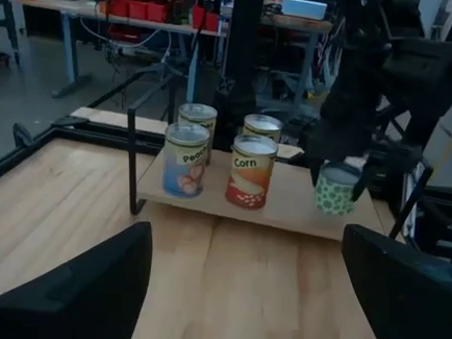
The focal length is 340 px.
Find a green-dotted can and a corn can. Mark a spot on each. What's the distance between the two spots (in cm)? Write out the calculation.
Green-dotted can: at (339, 175), depth: about 48.4 cm
Corn can: at (255, 148), depth: about 49.9 cm
Offset across the image: about 12.5 cm
Depth offset = 49.9 - 48.4 = 1.5 cm
Total distance = sqrt(offset across the image^2 + depth offset^2) = sqrt(12.5^2 + 1.5^2) = 12.6 cm
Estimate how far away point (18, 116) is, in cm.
290.5
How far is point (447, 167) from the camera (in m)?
3.131
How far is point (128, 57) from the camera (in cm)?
425.3
